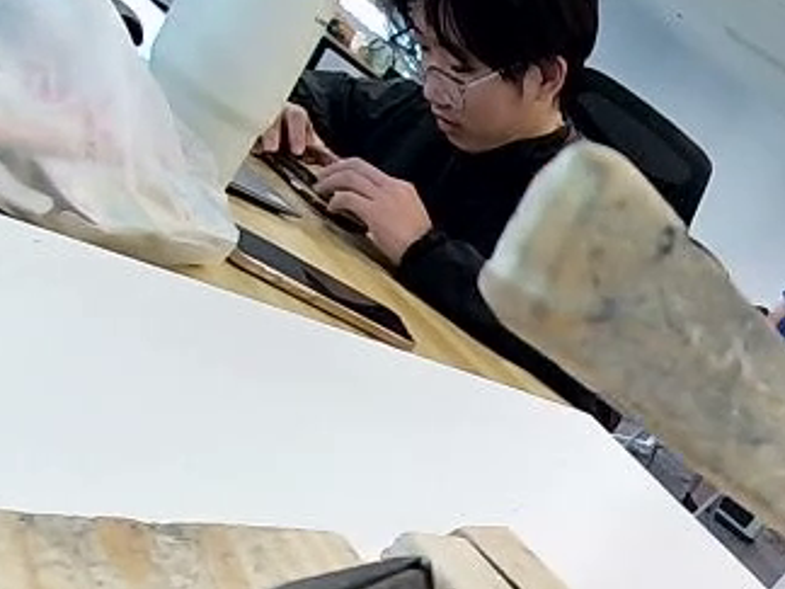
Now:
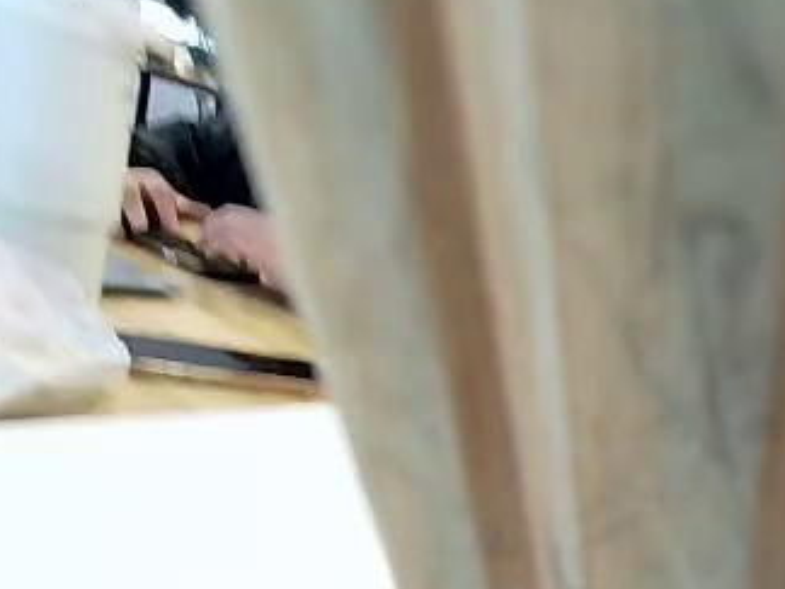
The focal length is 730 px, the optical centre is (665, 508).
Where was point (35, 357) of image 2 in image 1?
[158, 208]
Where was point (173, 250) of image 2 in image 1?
[296, 179]
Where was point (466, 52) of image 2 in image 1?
out of view
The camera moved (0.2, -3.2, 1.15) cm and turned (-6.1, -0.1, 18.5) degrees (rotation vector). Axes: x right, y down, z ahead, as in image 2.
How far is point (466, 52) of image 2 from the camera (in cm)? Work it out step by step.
Match in image 1: out of view, so can't triangulate
Depth by eye: about 3.7 cm
